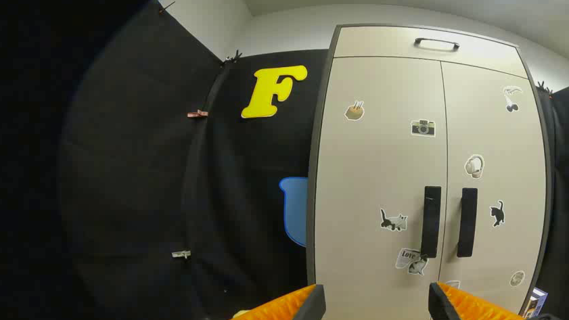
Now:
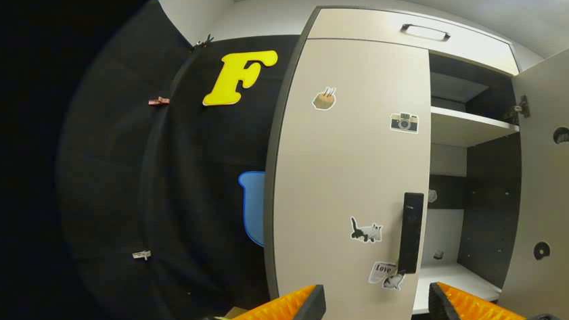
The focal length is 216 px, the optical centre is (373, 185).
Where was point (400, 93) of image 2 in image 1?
[418, 102]
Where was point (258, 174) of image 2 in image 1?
[300, 179]
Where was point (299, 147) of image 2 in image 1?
[336, 152]
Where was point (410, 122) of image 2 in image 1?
[428, 127]
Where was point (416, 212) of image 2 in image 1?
[435, 202]
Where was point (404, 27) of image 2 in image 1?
[417, 41]
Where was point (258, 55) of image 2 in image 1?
[288, 70]
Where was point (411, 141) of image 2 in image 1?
[430, 144]
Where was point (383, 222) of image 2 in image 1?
[408, 214]
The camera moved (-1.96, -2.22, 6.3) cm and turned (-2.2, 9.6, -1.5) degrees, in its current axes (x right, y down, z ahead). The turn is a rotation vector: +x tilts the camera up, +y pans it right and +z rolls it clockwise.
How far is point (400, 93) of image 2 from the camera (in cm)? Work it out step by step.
Match in image 1: (418, 102)
Lens distortion: too large to triangulate
Estimated depth ≈ 35.4 cm
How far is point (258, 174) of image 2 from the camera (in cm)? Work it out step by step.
Match in image 1: (300, 179)
Lens distortion: too large to triangulate
Estimated depth ≈ 68.2 cm
